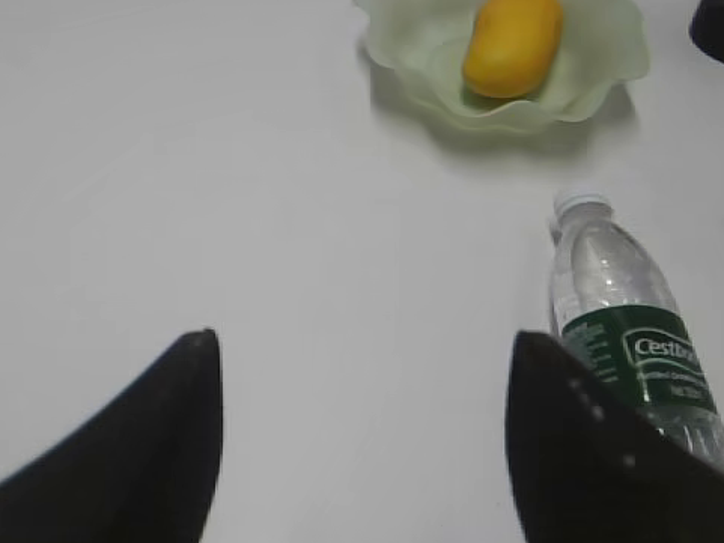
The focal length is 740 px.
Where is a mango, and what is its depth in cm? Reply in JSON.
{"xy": [515, 41], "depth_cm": 52.0}
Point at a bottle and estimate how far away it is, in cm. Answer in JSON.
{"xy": [619, 322], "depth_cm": 35.8}
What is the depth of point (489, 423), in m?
0.374
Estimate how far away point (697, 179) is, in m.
0.504
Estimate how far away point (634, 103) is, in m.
0.558
